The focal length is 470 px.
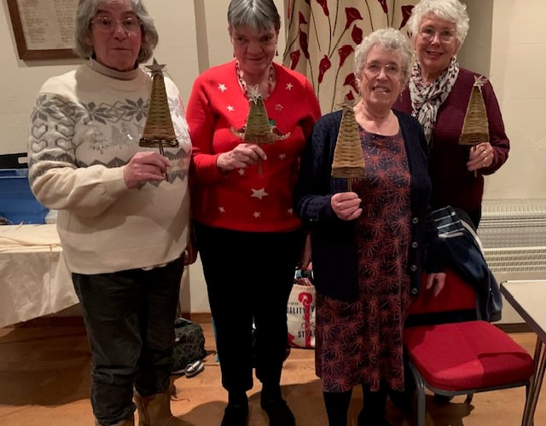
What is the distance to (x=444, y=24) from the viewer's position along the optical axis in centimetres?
154

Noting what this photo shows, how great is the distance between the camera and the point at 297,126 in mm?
1498

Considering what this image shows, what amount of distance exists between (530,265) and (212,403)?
171 cm

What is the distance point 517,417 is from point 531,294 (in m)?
0.91

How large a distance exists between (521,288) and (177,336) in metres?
1.56

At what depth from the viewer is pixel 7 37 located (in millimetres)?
2385

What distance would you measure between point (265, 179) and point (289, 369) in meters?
1.20

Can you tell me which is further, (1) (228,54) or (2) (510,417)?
(1) (228,54)

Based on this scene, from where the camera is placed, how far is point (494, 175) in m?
2.69

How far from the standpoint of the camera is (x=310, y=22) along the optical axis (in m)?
2.27

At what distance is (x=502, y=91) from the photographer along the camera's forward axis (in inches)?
99.9

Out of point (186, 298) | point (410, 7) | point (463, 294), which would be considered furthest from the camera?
point (186, 298)

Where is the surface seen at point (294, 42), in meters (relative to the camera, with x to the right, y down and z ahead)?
(0.11, -0.84, 2.29)

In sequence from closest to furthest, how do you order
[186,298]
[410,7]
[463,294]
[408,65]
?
[408,65] < [463,294] < [410,7] < [186,298]

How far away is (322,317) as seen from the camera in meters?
1.54

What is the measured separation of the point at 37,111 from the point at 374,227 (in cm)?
101

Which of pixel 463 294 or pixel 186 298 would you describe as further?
pixel 186 298

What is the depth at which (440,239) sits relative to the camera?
1.64 meters

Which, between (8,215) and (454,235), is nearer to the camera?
(454,235)

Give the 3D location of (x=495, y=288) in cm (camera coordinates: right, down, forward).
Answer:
(83, 28, 175)

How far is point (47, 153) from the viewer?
1.23 metres

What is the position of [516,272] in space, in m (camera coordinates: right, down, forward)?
(1.25, 0.30, 2.39)

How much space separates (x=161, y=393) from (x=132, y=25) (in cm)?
125
